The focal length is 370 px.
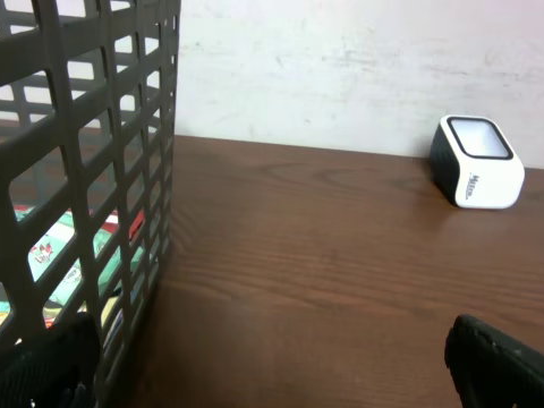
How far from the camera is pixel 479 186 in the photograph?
47.2 centimetres

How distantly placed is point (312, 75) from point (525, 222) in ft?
1.169

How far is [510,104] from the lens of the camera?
0.568 m

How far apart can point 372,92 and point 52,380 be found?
0.572m

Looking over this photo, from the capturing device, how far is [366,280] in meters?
0.357

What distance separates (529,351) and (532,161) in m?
0.674

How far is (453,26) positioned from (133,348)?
1.849ft

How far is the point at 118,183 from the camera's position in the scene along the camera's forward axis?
0.186 m

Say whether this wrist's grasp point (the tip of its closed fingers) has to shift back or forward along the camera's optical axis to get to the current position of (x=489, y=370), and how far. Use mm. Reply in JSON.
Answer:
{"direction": "back", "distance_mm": 18}

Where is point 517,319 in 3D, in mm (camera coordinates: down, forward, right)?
(103, 328, 220)

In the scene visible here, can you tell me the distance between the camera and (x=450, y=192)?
49.4 centimetres

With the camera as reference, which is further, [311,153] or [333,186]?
[311,153]

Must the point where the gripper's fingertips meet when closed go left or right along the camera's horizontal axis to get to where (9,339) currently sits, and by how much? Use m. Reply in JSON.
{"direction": "left", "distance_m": 0.079}

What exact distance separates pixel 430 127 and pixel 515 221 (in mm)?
200

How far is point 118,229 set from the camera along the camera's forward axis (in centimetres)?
20.2

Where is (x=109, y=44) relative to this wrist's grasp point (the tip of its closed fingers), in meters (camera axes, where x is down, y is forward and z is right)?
(-0.099, 0.055, -0.065)

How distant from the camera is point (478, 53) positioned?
0.532 meters

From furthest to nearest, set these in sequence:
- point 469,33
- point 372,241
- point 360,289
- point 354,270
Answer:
1. point 469,33
2. point 372,241
3. point 354,270
4. point 360,289

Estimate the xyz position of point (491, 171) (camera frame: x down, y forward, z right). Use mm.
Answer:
(-41, 464, 277)

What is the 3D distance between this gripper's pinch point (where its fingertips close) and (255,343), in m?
0.205

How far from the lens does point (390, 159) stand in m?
0.604

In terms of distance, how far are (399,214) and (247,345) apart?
10.62 inches

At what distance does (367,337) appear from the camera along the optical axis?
11.78 inches

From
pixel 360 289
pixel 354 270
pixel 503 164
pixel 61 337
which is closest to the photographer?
pixel 61 337

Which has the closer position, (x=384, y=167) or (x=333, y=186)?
(x=333, y=186)

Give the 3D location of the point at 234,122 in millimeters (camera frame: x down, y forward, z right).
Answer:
(-134, 610, -63)

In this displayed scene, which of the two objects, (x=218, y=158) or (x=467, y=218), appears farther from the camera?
(x=218, y=158)
